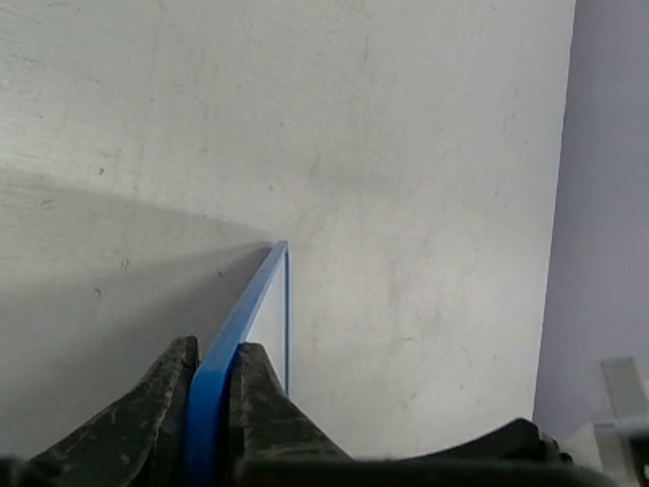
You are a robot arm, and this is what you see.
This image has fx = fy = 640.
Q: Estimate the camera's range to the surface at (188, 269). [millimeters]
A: Roughly 330 mm from the viewpoint.
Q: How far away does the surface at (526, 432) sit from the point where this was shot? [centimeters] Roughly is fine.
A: About 33 cm from the camera.
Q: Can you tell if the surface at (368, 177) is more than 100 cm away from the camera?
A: no
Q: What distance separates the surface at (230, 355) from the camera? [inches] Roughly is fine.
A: The camera is 5 in from the surface at (230, 355).
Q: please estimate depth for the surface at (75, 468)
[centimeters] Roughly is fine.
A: 7 cm, roughly.
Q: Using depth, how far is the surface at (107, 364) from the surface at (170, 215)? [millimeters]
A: Roughly 81 mm in a straight line.
